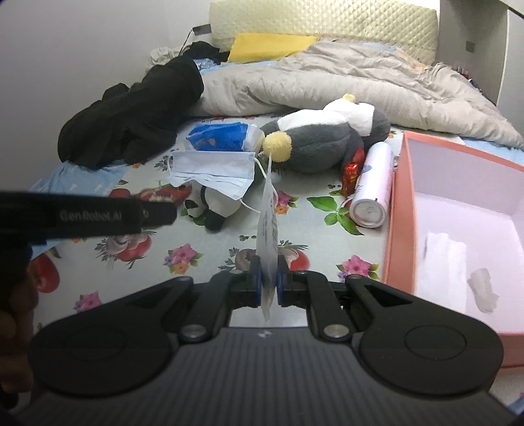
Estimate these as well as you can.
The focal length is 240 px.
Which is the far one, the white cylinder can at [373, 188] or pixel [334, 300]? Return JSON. {"value": "white cylinder can at [373, 188]"}
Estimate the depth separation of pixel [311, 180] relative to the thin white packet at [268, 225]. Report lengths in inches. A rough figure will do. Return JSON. {"value_in": 13}
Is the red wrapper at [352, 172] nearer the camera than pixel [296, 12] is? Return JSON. {"value": true}
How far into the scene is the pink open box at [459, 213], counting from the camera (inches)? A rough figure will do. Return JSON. {"value_in": 14}
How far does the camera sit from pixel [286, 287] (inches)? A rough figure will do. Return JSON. {"value_in": 4}
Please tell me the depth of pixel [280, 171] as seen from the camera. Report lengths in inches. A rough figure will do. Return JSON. {"value_in": 19}
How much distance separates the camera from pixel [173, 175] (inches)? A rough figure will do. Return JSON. {"value_in": 16}
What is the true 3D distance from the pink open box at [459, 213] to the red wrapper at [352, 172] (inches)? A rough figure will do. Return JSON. {"value_in": 9}
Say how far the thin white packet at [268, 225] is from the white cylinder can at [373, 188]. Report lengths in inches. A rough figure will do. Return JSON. {"value_in": 11}
